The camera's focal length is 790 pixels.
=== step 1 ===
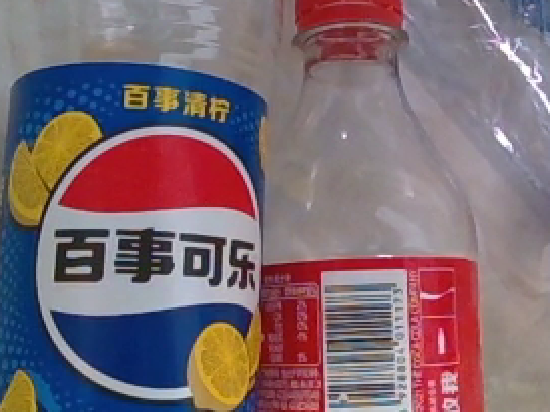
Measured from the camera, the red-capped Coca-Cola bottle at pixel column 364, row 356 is 17.7cm away.
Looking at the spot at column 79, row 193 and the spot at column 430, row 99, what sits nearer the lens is the spot at column 79, row 193.
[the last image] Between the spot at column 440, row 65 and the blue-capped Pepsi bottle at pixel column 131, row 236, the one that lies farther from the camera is the spot at column 440, row 65.
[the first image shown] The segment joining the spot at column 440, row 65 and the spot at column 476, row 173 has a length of 4.5cm.
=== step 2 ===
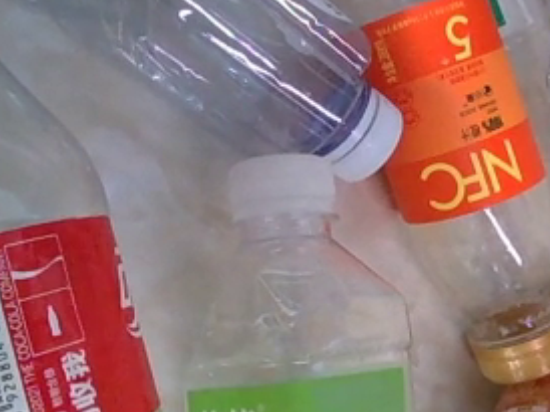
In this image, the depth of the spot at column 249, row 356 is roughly 21.3cm.
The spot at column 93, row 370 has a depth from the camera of 16.5cm.
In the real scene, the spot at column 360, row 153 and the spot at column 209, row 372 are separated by 8.8cm, point to point.
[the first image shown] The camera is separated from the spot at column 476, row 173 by 27.8cm.
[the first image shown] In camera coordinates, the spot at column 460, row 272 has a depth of 19.0cm.
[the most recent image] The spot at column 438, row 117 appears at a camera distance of 27.3cm.
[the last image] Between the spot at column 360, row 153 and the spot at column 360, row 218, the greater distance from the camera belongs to the spot at column 360, row 218.
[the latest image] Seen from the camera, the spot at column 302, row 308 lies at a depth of 21.7cm.
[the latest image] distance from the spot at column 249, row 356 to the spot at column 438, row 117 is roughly 11.3cm
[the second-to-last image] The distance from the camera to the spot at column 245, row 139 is 17.3cm.
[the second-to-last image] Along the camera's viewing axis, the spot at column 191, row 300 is 15.8cm out.
